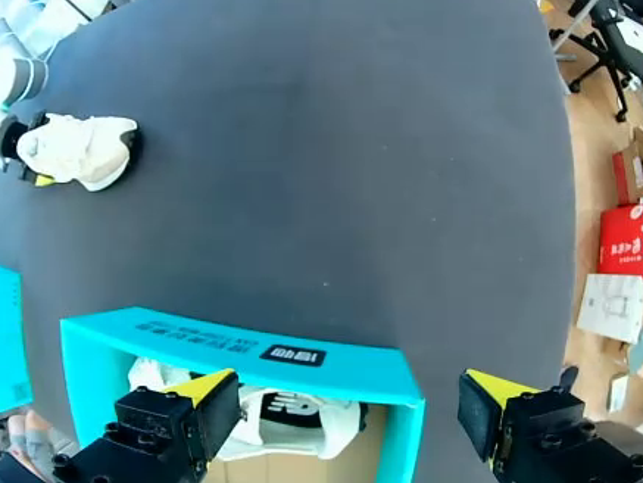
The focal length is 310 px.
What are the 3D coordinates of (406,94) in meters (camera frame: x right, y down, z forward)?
(0.105, -0.190, 0.358)

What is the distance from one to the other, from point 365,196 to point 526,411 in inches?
12.20

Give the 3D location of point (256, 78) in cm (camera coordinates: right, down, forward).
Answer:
(-9.4, -22.7, 38.8)

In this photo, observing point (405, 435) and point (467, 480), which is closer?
point (405, 435)

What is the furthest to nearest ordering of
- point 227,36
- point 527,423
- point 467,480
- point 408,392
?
point 227,36, point 467,480, point 408,392, point 527,423

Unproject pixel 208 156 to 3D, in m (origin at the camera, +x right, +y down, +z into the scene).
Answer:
(-0.152, -0.113, 0.386)

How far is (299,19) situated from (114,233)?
426 mm

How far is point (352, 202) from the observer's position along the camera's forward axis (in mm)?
355

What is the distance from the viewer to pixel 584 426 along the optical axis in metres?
0.047

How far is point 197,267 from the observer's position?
1.226 ft

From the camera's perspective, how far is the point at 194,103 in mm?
398

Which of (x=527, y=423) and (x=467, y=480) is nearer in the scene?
(x=527, y=423)

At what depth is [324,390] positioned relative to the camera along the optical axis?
0.679 ft

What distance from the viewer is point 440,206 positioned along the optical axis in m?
0.341

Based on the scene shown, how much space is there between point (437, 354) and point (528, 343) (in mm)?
125

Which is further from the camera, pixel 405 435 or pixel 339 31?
pixel 339 31

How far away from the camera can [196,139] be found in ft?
1.284

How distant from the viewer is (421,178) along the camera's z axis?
34.7 centimetres

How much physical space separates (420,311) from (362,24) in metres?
0.408

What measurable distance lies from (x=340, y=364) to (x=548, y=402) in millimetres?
221

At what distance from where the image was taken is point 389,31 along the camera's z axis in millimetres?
370

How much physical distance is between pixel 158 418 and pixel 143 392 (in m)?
0.017

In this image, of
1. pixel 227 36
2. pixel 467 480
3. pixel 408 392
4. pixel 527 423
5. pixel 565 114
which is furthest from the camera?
pixel 227 36
